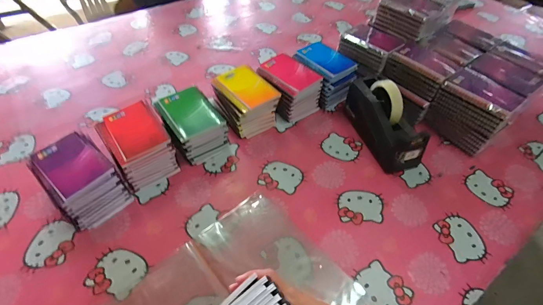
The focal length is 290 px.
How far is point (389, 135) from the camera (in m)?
0.58
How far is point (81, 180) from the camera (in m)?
0.47
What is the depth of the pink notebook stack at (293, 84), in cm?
69.8
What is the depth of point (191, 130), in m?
0.56
